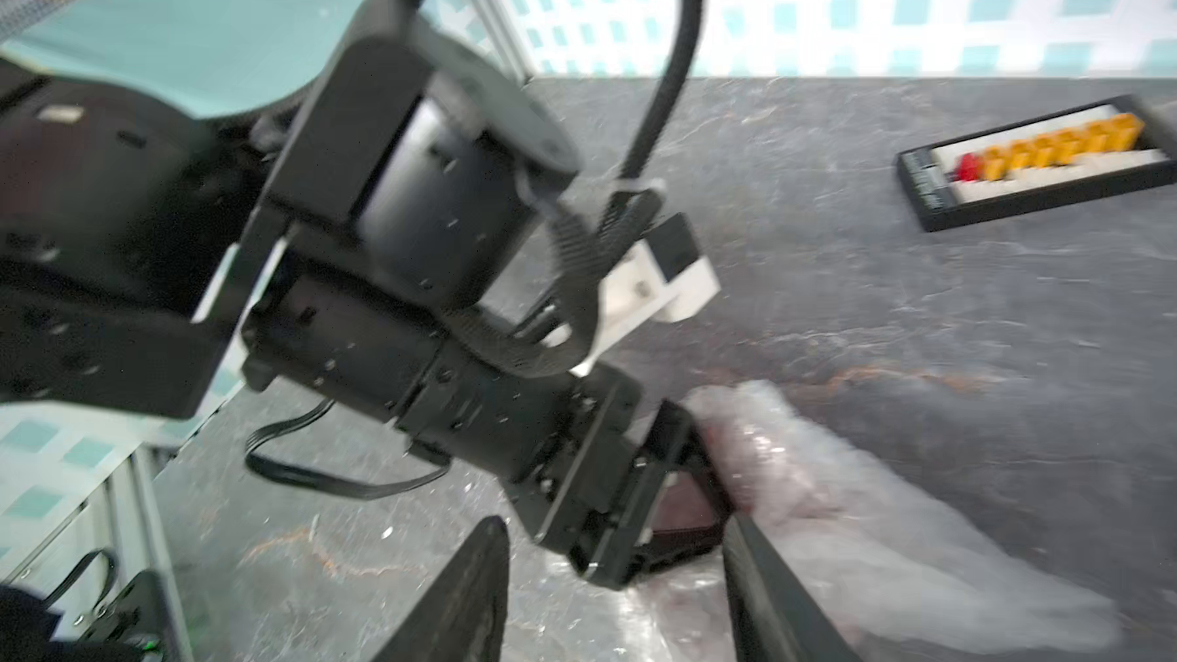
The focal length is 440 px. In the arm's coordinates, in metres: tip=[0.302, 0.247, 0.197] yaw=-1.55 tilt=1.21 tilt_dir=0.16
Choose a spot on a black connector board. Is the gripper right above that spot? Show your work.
Black connector board: at (949, 201)
Where the gripper would land: (710, 621)
Error right in the image ≈ 0.187 m
Error up in the image ≈ 0.231 m
Image right, in the arm's axes = (cos(yaw), sin(yaw)) = (cos(-1.55), sin(-1.55)) = (0.021, -1.000)
Image up, in the arm's axes = (-sin(yaw), cos(yaw)) = (1.000, 0.021)
Move = error right × image right + error up × image up = 0.187 × (0.021, -1.000) + 0.231 × (1.000, 0.021) = (0.235, -0.182) m
New position = tip + move = (0.302, 0.247) + (0.235, -0.182) = (0.537, 0.065) m
Length of the move = √(0.235² + (-0.182)²) = 0.297 m
Lined up (within 0.02 m)? 0.297 ≥ 0.02, so no
